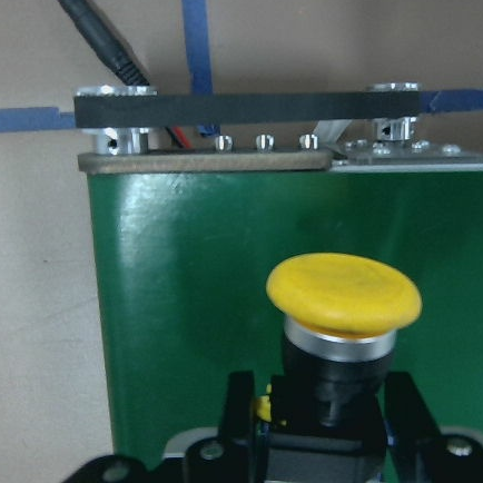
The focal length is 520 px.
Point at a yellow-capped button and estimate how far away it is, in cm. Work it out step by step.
Location: (350, 296)
Endpoints: (268, 281), (420, 308)
Apparent size = √((420 - 268)² + (308 - 281)²) = 154 px
Physical size ≈ 4.0 cm
Depth = focal length × physical size / apparent size = 520 × 4.0 / 154 = 13.5 cm
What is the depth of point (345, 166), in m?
0.17
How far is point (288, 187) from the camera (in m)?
0.17
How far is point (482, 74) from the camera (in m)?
0.24
